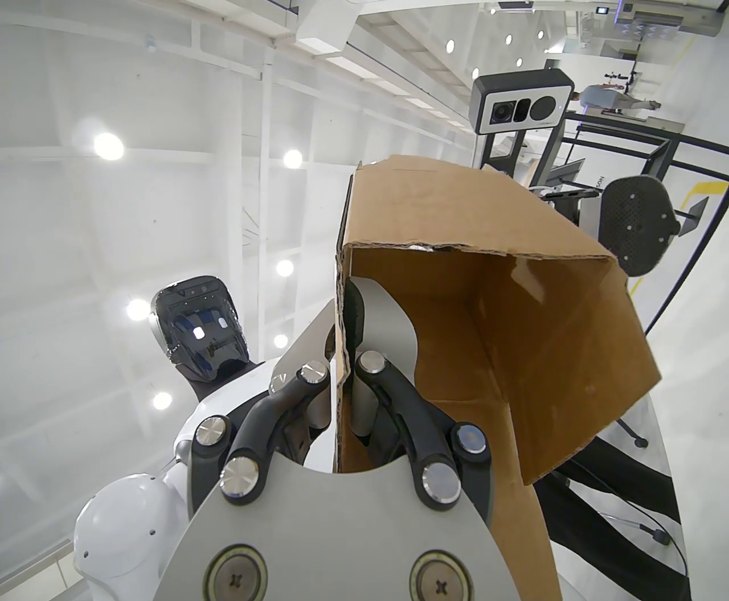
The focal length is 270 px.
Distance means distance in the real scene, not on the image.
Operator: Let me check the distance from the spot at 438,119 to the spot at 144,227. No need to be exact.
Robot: 15 ft
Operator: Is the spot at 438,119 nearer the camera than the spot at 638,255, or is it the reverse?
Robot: the spot at 638,255
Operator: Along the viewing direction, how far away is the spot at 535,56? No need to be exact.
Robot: 14 ft
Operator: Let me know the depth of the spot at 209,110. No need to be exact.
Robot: 8 ft
